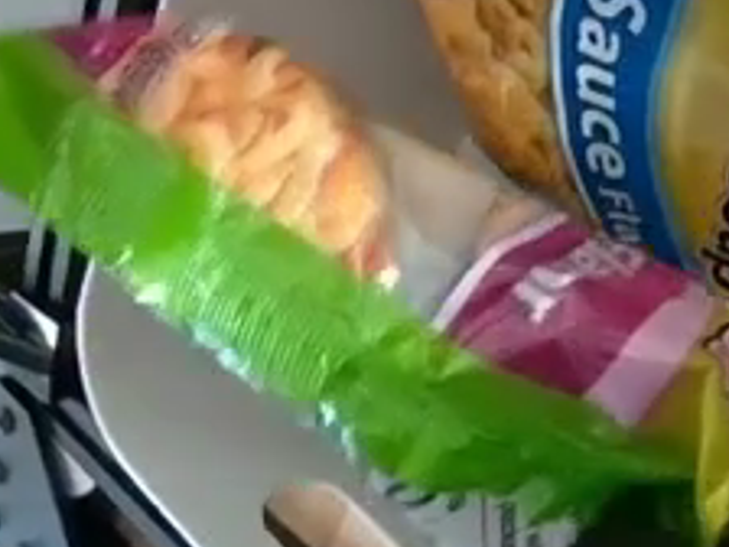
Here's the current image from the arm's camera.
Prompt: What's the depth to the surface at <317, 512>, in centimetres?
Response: Approx. 19.6 centimetres.

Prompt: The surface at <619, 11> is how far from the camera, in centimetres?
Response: Approx. 13.6 centimetres.

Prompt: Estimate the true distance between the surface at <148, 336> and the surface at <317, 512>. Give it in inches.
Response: Approx. 1.8 inches.

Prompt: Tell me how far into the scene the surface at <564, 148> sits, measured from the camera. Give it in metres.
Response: Approx. 0.162 metres.

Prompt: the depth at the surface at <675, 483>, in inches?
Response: Approx. 3.7 inches.

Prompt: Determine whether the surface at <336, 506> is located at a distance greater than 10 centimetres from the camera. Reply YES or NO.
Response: YES.

